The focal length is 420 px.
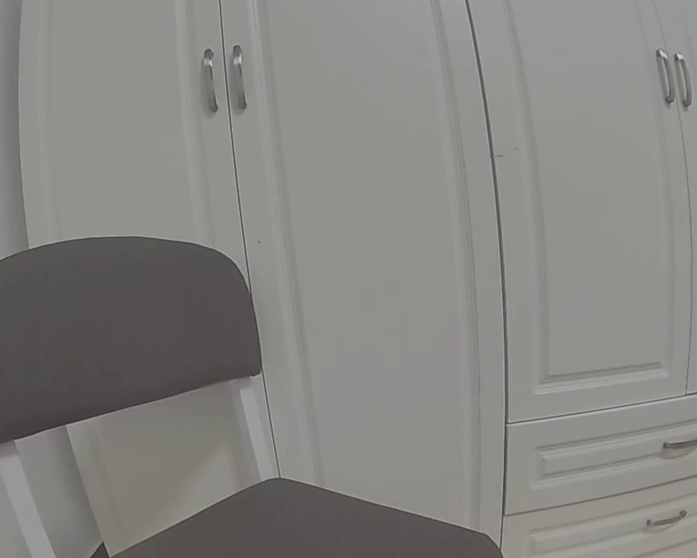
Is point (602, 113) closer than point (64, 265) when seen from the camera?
No

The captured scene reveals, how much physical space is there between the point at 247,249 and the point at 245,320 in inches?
4.80

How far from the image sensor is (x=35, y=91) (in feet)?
2.09

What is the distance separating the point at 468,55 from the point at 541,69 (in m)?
0.13

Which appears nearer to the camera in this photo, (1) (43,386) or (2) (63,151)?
(1) (43,386)

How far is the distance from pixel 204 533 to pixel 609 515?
773mm

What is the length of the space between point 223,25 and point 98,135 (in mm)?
272

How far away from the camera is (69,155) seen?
25.21 inches

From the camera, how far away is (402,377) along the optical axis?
65.7cm

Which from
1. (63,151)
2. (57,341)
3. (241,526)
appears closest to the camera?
(57,341)

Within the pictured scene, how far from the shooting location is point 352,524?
1.369 feet

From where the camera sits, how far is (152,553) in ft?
1.23

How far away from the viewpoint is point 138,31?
641mm

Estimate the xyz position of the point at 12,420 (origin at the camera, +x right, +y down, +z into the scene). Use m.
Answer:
(-0.343, 0.126, 0.332)

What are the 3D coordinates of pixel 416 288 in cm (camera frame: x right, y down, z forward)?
(10.6, 1.3, 65.5)

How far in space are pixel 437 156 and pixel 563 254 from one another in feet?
0.85

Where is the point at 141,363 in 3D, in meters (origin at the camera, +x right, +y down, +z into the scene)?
(-0.247, 0.092, 0.456)

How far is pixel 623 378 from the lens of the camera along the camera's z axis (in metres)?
0.67

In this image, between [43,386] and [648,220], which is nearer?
[43,386]

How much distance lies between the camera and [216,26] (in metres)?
0.64

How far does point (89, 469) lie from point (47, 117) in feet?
2.12

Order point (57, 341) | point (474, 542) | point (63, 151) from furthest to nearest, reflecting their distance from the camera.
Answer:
point (63, 151)
point (57, 341)
point (474, 542)

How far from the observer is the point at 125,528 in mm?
643
